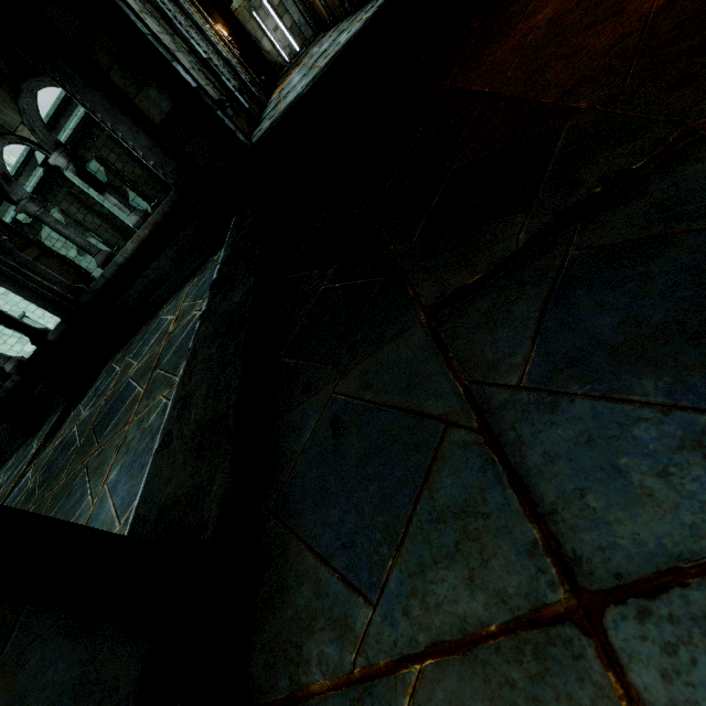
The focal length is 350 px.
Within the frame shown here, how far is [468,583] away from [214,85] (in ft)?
28.2

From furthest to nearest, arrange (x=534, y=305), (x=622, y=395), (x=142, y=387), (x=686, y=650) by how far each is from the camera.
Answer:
1. (x=142, y=387)
2. (x=534, y=305)
3. (x=622, y=395)
4. (x=686, y=650)

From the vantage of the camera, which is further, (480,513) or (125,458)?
(125,458)

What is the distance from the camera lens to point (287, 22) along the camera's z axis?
948 inches

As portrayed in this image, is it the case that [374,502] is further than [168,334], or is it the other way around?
[168,334]

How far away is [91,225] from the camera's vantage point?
1572cm

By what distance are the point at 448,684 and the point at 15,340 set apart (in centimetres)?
1929

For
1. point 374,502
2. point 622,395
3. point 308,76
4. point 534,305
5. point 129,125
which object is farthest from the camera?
point 308,76

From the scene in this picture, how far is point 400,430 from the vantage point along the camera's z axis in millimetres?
1121

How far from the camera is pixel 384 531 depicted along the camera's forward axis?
0.97 m

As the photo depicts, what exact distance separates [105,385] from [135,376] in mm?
1444

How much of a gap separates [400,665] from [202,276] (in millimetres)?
5375

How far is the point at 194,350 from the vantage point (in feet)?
9.04

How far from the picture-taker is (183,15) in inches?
326

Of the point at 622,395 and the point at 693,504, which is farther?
the point at 622,395

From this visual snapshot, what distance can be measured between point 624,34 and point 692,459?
196 centimetres

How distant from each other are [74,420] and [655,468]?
22.3ft

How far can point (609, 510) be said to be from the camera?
73 centimetres

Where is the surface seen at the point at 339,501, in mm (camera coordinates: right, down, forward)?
(-44, 472, 1123)

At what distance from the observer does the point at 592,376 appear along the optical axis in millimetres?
893

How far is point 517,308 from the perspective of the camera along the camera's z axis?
1161 millimetres

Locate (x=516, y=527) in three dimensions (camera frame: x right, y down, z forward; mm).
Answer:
(357, 381, 769)

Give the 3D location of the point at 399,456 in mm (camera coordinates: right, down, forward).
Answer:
(142, 313, 1070)
